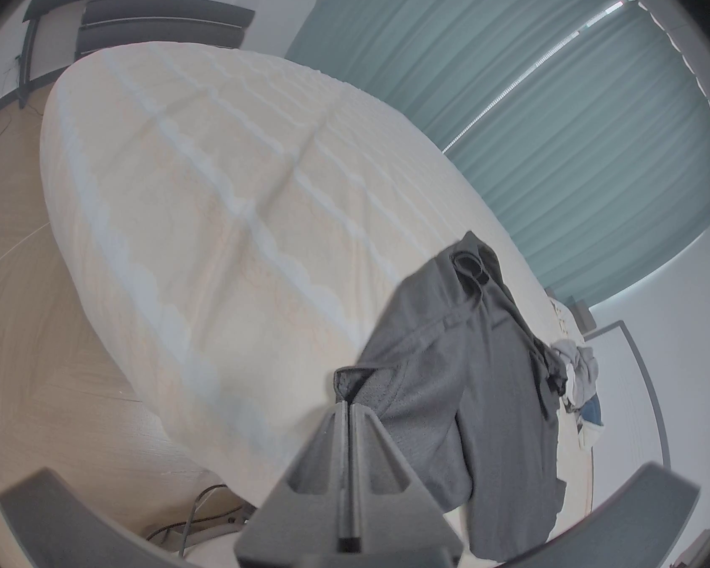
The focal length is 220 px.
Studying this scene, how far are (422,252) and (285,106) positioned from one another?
254 mm

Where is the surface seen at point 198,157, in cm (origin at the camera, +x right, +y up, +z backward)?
(-10.7, 9.0, -11.9)

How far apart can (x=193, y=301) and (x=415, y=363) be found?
0.431ft

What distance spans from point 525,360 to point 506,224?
1.45 m

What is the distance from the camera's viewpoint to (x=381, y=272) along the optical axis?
17.3cm

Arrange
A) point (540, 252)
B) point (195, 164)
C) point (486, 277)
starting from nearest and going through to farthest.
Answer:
point (195, 164) < point (486, 277) < point (540, 252)

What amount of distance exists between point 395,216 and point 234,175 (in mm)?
168

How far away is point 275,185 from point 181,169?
0.220ft

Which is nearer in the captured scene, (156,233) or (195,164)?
(156,233)

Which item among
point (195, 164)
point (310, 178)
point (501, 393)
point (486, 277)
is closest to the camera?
point (195, 164)

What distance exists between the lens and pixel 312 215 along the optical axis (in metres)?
0.16

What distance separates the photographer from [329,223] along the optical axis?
0.17 meters

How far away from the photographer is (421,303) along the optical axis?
0.553 feet

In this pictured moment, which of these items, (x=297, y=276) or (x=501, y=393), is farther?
(x=501, y=393)

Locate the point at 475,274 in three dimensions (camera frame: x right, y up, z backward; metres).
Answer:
(0.145, 0.013, -0.245)

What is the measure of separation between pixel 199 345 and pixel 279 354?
3.7 cm

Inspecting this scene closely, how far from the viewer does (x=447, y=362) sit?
15.3cm

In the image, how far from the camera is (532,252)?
1.35m

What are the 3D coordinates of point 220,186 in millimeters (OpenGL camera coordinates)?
(-85, 64, -120)

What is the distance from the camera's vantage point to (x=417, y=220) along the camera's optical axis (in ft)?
0.89

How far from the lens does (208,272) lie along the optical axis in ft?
0.31

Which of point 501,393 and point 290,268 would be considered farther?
point 501,393

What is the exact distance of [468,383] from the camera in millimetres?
166
